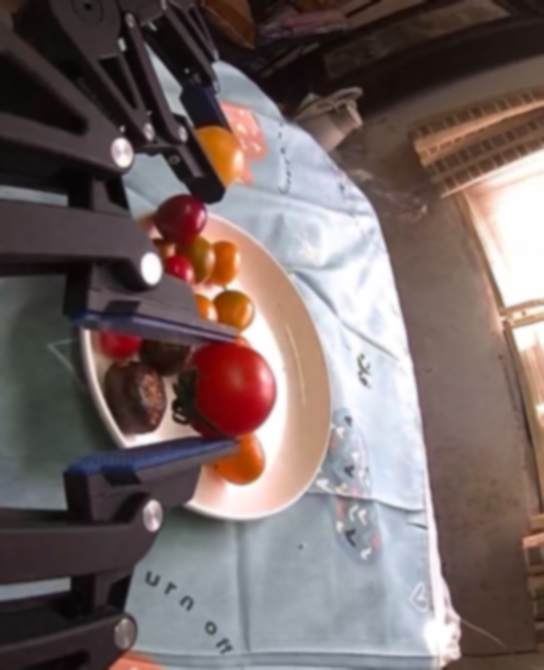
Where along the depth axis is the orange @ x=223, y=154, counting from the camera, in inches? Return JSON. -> {"result_in": 7.7}
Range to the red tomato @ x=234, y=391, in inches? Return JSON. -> {"result_in": 4.4}
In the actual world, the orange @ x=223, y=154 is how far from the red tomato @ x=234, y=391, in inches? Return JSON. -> {"result_in": 5.6}
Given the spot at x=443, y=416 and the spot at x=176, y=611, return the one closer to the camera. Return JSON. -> {"result": "spot at x=176, y=611"}
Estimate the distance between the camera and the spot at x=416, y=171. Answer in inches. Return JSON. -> {"result_in": 50.9}
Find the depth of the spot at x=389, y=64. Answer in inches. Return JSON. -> {"result_in": 50.7}
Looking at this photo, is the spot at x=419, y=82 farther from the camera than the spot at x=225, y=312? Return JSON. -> {"result": true}
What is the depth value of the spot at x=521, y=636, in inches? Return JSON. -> {"result_in": 24.4}
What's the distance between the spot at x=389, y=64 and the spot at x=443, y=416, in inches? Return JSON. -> {"result_in": 54.0}
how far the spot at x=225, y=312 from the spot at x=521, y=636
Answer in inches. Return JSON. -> {"result_in": 40.8}
